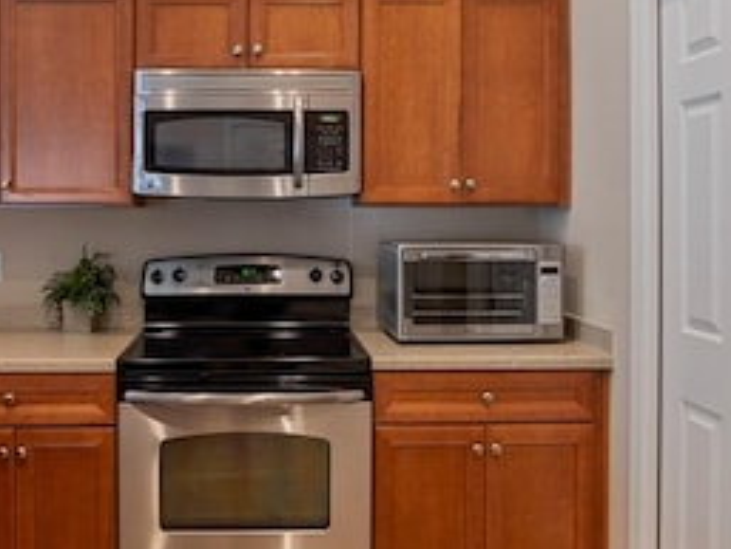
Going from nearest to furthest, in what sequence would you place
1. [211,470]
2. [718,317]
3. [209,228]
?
[718,317] → [211,470] → [209,228]

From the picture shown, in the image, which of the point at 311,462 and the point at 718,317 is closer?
the point at 718,317

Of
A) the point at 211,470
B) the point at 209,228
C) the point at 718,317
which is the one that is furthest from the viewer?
the point at 209,228

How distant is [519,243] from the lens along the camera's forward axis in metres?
3.19

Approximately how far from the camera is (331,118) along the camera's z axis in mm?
3102

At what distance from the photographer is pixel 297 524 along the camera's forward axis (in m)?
2.84

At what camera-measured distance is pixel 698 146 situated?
241 centimetres

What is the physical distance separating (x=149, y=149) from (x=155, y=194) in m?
0.16

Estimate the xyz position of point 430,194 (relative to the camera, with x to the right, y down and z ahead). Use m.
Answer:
(0.22, -0.29, 3.23)

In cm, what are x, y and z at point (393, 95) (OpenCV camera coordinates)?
(9, -64, 319)

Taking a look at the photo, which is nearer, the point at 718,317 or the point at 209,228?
the point at 718,317

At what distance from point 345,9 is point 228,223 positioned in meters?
0.93

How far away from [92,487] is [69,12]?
1647 millimetres

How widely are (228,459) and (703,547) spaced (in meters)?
1.36

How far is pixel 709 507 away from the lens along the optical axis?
241 centimetres

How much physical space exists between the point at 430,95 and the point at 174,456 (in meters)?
1.53

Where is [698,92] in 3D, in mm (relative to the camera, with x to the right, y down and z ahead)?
(851, -477, 2395)

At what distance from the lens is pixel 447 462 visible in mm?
2909

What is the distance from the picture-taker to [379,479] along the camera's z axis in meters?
2.88

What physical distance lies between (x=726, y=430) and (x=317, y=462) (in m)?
1.19

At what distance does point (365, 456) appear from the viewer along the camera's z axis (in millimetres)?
2849

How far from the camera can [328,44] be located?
3161 millimetres
